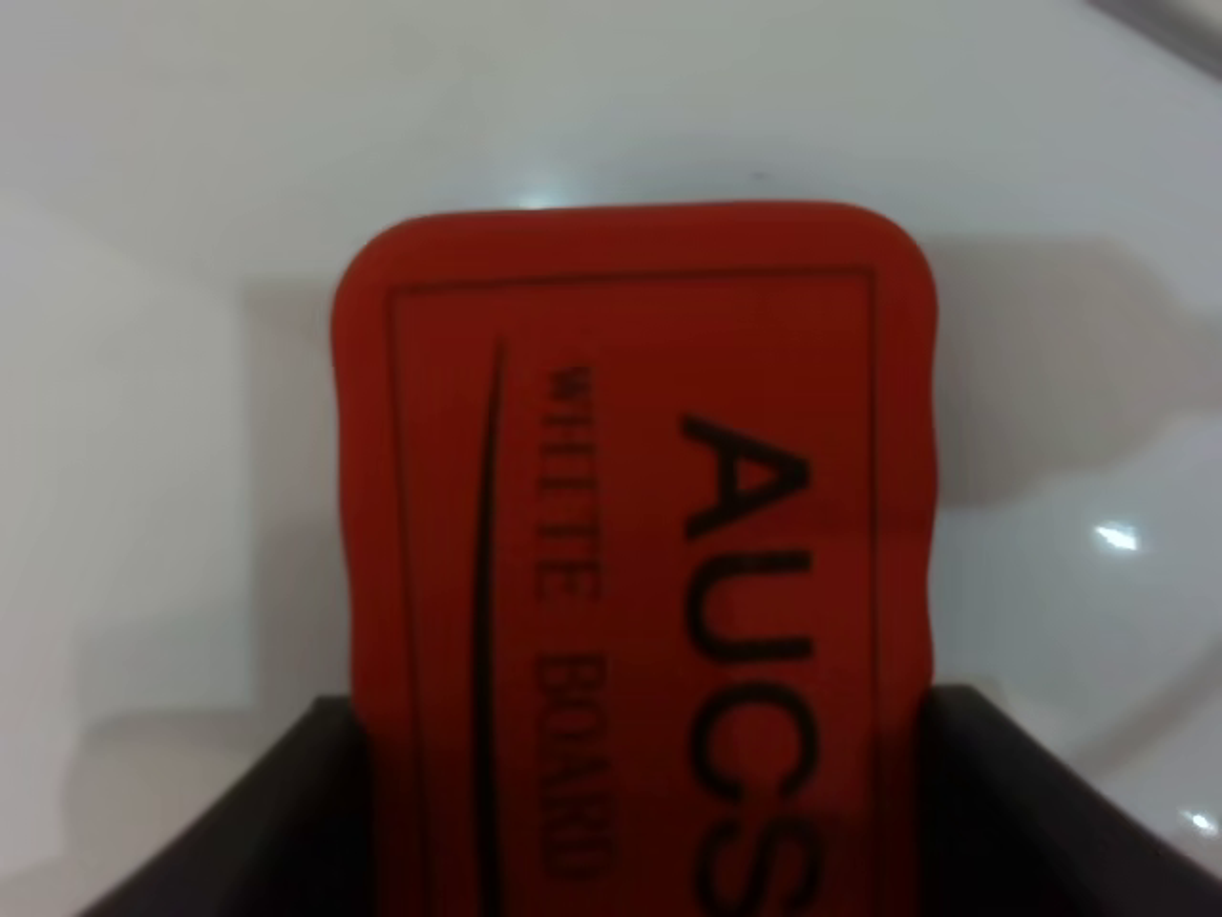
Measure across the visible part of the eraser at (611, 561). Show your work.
Actual span: about 5.4 cm
Endpoints: (348, 565), (927, 558)
Span in pixels = sqrt((927 - 348)^2 + (565 - 558)^2) = 579 px
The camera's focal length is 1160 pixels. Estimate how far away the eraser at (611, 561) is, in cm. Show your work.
Distance from the camera = focal length * actual span / span in pixels = 1160 * 5.4 / 579 = 10.8 cm
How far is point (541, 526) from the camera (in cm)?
10.8
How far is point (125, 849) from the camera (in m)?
0.130
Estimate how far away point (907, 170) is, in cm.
12.3
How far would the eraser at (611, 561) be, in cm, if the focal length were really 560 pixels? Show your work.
Distance from the camera = focal length * actual span / span in pixels = 560 * 5.4 / 579 = 5.2 cm
